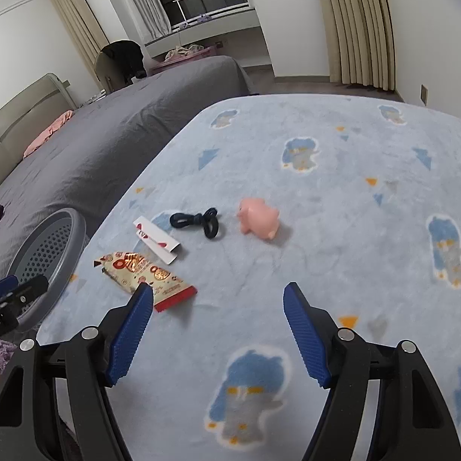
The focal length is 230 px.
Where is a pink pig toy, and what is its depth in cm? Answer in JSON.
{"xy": [257, 219], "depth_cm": 21.6}
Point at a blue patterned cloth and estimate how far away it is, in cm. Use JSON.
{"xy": [396, 202], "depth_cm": 20.3}
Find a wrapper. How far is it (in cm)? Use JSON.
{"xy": [130, 269], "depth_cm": 23.2}
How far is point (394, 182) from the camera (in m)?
0.218
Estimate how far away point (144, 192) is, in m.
0.356
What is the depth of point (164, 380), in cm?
17.1
